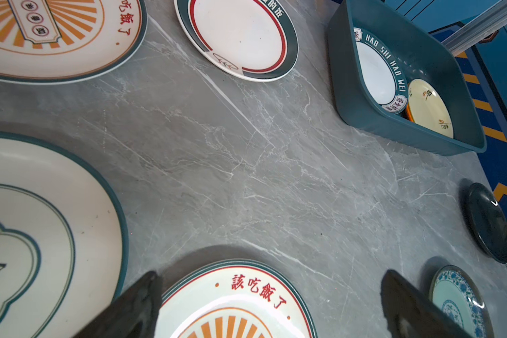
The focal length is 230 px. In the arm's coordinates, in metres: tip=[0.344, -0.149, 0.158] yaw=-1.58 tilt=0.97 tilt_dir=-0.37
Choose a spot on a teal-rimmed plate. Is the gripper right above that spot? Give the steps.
Teal-rimmed plate: at (238, 26)
Where the gripper would land: (199, 273)
Error right in the image: about 0.020 m
Error up in the image: about 0.302 m
Image right, in the arm's axes = (cos(yaw), sin(yaw)) = (cos(-1.58), sin(-1.58)) = (-0.009, -1.000)
Image up, in the arm's axes = (-sin(yaw), cos(yaw)) = (1.000, -0.009)
Move = error right * image right + error up * image up = 0.020 * (-0.009, -1.000) + 0.302 * (1.000, -0.009) = (0.302, -0.023) m
Goal = tip + move = (0.344, -0.149) + (0.302, -0.023) = (0.646, -0.172) m
Distance to move = sqrt(0.302^2 + (-0.023)^2) = 0.303 m
Lined up (within 0.02 m)? 0.303 >= 0.02, so no
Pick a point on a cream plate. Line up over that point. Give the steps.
Cream plate: at (40, 243)
Where the gripper would land: (199, 273)
Error right in the image: about -0.114 m
Error up in the image: about 0.021 m
Image right, in the arm's axes = (cos(yaw), sin(yaw)) = (cos(-1.58), sin(-1.58)) = (-0.009, -1.000)
Image up, in the arm's axes = (-sin(yaw), cos(yaw)) = (1.000, -0.009)
Move = error right * image right + error up * image up = -0.114 * (-0.009, -1.000) + 0.021 * (1.000, -0.009) = (0.022, 0.114) m
Goal = tip + move = (0.344, -0.149) + (0.022, 0.114) = (0.366, -0.035) m
Distance to move = sqrt(0.022^2 + 0.114^2) = 0.116 m
Lined up before moving (within 0.02 m)? 0.116 >= 0.02, so no
